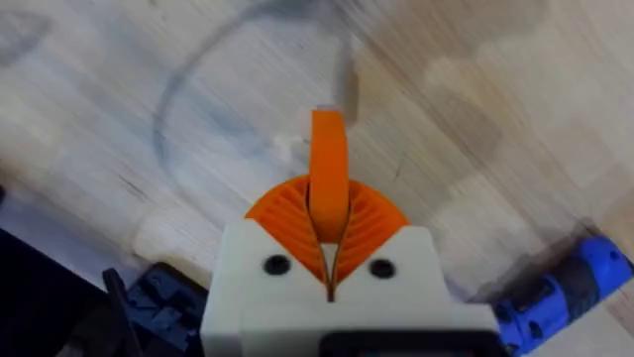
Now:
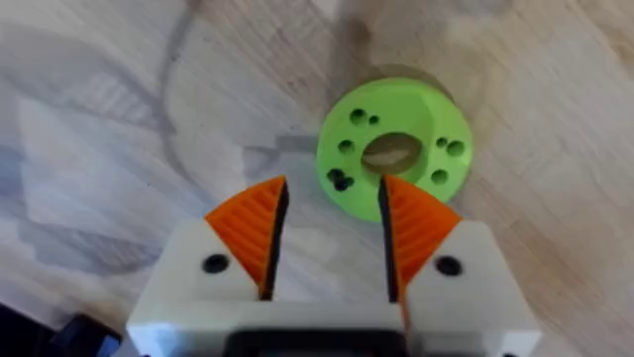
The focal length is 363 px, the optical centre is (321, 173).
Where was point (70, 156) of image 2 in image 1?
out of view
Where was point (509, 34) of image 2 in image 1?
out of view
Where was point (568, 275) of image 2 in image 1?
[493, 97]
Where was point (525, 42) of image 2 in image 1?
out of view
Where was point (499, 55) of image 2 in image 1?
out of view
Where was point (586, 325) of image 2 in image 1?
[518, 170]
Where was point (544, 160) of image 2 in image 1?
out of view
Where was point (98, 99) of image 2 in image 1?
out of view
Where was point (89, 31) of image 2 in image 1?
out of view
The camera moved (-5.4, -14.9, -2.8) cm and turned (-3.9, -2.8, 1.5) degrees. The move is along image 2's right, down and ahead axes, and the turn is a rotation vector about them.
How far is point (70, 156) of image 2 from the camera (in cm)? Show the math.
Same point in image 1: out of view, so can't triangulate
Depth ≈ 23.8 cm
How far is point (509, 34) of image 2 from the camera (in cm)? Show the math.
Same point in image 1: out of view, so can't triangulate
Depth ≈ 19.4 cm
